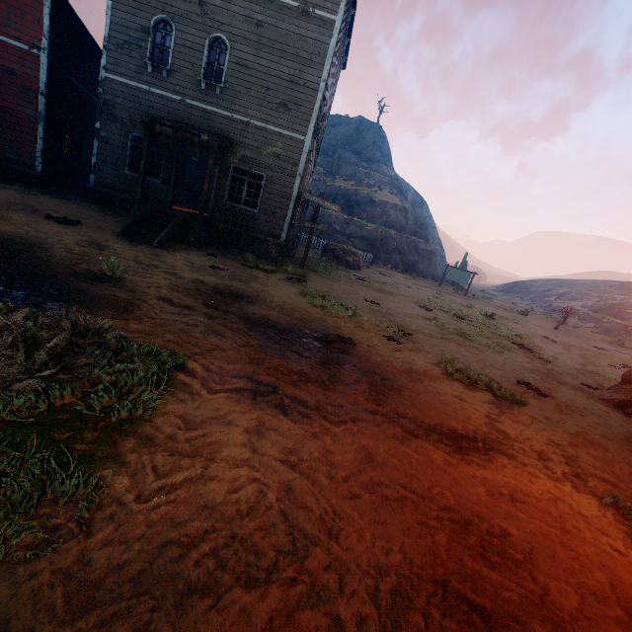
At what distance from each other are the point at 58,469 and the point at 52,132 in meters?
16.3

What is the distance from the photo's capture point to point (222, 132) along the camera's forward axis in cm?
1223

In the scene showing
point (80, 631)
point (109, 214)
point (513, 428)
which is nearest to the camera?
point (80, 631)

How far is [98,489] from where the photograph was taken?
206cm

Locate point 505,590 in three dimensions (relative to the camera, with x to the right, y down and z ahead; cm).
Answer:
(133, 193, 223)

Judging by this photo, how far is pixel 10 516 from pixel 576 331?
33.8 meters

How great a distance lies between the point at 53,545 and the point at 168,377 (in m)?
1.90

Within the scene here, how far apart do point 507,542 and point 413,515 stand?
829mm

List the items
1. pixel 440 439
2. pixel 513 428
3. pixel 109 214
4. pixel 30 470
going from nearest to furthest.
pixel 30 470, pixel 440 439, pixel 513 428, pixel 109 214

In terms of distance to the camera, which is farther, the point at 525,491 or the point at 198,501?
the point at 525,491

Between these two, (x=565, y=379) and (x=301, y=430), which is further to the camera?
(x=565, y=379)

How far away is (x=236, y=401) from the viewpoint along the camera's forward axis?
3469 millimetres

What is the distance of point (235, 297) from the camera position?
7.10 metres

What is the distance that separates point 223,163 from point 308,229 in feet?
59.2

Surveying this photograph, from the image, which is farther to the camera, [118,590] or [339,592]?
[339,592]

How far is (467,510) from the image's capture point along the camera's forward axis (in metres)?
2.90

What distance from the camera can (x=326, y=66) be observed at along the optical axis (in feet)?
38.1

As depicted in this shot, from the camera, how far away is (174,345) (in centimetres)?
423

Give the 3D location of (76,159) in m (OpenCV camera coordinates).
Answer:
(-11.65, -7.61, 15.37)

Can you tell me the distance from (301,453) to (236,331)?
288 centimetres

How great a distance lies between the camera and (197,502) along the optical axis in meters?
2.21

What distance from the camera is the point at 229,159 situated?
1248 centimetres

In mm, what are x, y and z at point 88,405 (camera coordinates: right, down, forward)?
(-1964, 771, 2727)
